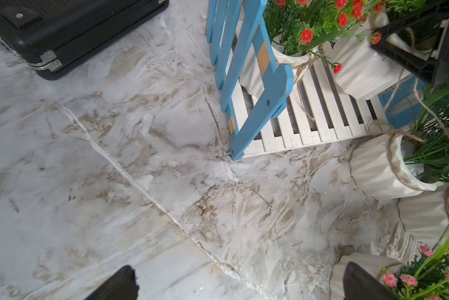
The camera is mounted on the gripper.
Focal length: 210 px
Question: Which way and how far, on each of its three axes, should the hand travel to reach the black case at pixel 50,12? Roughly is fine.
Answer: Left by 201 millimeters, up by 119 millimeters, forward by 198 millimeters.

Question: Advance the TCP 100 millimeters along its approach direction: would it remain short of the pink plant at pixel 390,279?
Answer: No.

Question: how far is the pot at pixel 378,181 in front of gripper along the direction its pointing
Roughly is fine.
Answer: 183 millimeters.

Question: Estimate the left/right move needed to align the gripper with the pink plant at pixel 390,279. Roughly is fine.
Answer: Right by 128 millimeters.

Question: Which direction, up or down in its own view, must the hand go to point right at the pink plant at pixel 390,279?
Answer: Down.

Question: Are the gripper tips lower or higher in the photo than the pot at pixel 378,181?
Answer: Lower.

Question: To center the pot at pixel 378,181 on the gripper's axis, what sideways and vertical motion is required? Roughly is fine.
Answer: Right by 197 millimeters, down by 73 millimeters.

